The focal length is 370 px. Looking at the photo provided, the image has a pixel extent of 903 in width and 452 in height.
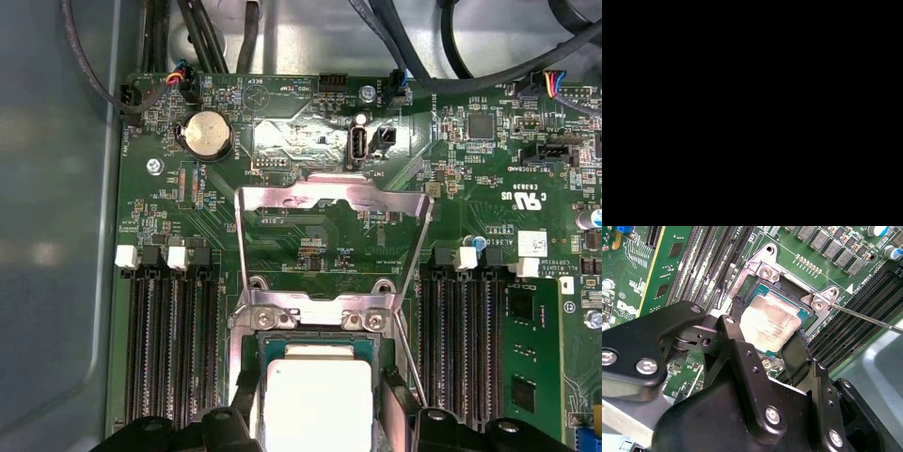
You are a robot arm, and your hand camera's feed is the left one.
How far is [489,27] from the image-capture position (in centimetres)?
18.6

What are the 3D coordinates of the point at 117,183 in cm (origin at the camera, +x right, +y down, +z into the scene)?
(-8.1, -2.0, 16.5)

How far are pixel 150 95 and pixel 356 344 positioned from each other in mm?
142

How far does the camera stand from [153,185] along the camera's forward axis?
0.165 m

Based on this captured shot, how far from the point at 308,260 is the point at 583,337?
0.125m

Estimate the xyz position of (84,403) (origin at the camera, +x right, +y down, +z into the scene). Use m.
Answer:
(-0.085, 0.068, 0.146)

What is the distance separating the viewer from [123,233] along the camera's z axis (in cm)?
16.3

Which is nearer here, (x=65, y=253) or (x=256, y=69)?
(x=65, y=253)

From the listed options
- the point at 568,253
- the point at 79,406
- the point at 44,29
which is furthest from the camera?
the point at 568,253

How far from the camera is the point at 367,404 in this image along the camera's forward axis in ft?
0.496

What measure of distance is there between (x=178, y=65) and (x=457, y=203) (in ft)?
0.433

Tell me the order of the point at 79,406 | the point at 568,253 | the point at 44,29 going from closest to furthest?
1. the point at 44,29
2. the point at 79,406
3. the point at 568,253

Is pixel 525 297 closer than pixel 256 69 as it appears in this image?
Yes

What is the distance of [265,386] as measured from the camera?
0.151 meters

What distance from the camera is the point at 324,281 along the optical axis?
6.39 inches

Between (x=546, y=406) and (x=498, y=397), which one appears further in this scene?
(x=498, y=397)

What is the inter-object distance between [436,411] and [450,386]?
0.190 feet

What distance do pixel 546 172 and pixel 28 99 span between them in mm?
202

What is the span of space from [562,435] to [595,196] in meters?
0.103

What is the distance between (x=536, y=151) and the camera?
156 millimetres

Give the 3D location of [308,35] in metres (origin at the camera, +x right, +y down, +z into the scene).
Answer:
(0.005, -0.097, 0.186)

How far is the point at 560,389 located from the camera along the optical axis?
0.419ft

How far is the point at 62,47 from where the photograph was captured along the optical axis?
129 millimetres
